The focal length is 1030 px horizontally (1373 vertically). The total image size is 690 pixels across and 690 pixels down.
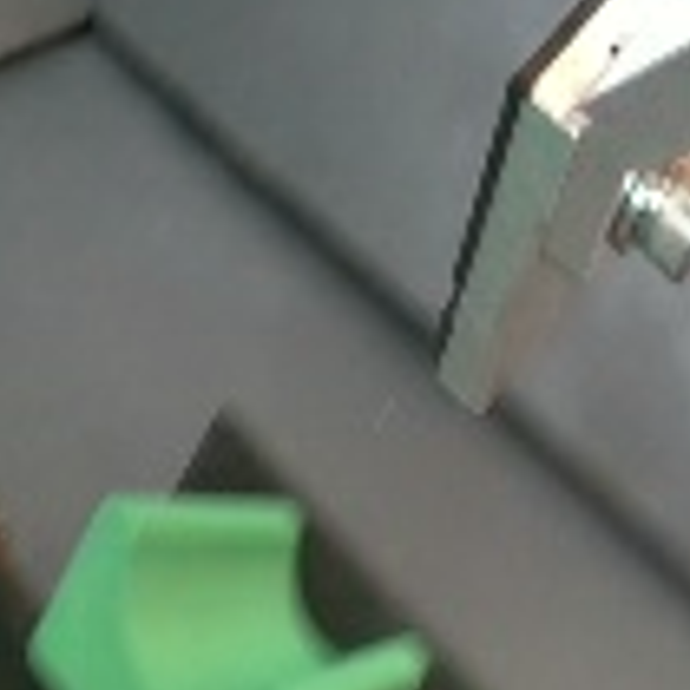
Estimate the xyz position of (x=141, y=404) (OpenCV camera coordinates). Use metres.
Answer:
(-0.076, 0.017, 0.381)

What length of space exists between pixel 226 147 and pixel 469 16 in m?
0.116

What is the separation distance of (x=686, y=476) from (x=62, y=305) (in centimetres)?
24.0

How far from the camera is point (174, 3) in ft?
1.627

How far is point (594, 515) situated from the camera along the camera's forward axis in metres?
0.414

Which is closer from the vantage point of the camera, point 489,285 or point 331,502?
point 489,285

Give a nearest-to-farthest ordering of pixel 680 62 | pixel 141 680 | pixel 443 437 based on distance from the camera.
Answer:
1. pixel 680 62
2. pixel 141 680
3. pixel 443 437

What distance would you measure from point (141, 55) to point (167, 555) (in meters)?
0.298

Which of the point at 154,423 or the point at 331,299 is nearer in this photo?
the point at 154,423

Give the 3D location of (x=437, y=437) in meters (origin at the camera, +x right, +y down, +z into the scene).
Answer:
(0.034, 0.027, 0.416)

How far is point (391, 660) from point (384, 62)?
237mm

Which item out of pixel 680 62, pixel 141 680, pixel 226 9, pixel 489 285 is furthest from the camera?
pixel 226 9

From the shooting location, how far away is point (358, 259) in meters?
0.449

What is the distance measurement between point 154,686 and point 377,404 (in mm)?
204

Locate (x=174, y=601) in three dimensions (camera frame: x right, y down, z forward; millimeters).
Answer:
(-41, 46, 248)

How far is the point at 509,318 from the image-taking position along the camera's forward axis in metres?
0.123

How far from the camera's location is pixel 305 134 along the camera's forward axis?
1.527 feet

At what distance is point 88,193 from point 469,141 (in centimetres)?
16.5

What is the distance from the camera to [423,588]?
370 mm

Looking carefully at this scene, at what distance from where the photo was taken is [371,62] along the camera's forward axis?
0.465 m

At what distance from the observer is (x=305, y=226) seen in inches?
18.38

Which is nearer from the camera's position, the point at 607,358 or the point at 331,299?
the point at 607,358

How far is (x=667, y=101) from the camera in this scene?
4.05 inches
